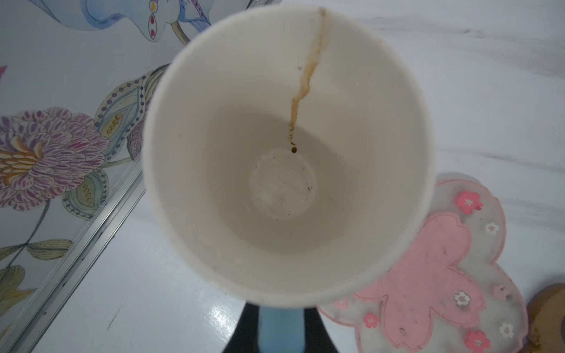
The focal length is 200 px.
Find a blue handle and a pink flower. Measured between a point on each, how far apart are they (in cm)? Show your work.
Blue handle: pixel (281, 334), depth ≈ 6.1 cm
Pink flower: pixel (53, 146), depth ≈ 16.2 cm
Difference in the image plane ≈ 19.7 cm
Depth difference = 16.2 - 6.1 = 10.1 cm
Distance = sqrt(difference in the image plane^2 + depth difference^2) = sqrt(19.7^2 + 10.1^2) = 22.1 cm
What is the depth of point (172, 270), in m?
0.165
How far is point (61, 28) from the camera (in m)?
0.130
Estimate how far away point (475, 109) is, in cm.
16.3
